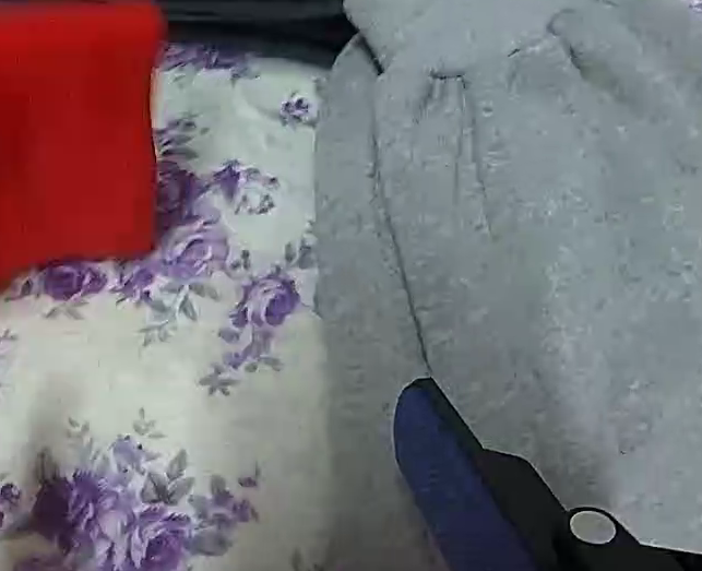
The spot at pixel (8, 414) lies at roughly 0.158 m from the camera.
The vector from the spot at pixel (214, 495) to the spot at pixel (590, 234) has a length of 0.129 m.
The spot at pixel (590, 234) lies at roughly 0.196 m from the camera.
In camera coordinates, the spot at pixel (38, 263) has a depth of 0.178 m.
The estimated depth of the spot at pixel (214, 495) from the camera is 0.165 m.
